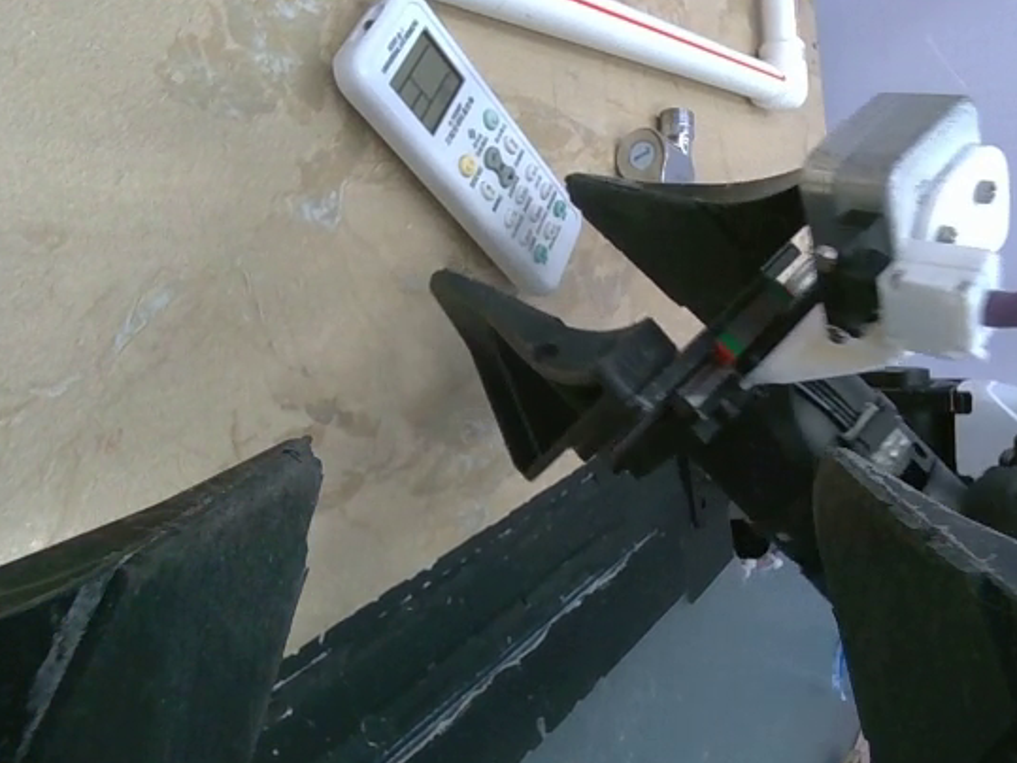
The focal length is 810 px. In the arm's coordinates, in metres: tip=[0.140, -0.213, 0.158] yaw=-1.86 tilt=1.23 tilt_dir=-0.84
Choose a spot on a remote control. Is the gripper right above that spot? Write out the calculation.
Remote control: at (412, 84)
Spot straight below the gripper: (157, 434)
Gap right in the image ≈ 0.071 m
Gap up in the image ≈ 0.120 m
Image right, in the arm's axes = (cos(yaw), sin(yaw)) = (cos(-1.86), sin(-1.86)) = (-0.285, -0.958)
Image up, in the arm's axes = (-sin(yaw), cos(yaw)) = (0.958, -0.285)
Move = gap right * image right + gap up * image up = 0.071 * (-0.285, -0.958) + 0.120 * (0.958, -0.285) = (0.095, -0.102) m
Target = tip + move = (0.140, -0.213) + (0.095, -0.102) = (0.235, -0.315) m
Distance to move = sqrt(0.095^2 + (-0.102)^2) = 0.139 m
Lined up (within 0.02 m)? 0.139 >= 0.02, so no
